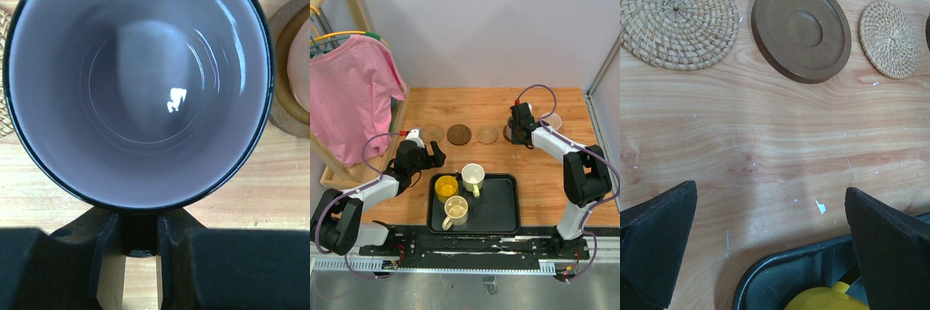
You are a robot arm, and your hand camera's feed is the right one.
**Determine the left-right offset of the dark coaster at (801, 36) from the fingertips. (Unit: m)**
Looks like 0.028 m right.

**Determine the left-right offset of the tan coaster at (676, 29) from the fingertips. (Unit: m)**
Looks like 0.079 m left.

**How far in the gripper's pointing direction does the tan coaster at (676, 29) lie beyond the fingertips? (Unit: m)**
About 0.129 m.

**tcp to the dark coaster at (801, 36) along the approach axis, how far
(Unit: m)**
0.175 m or so.

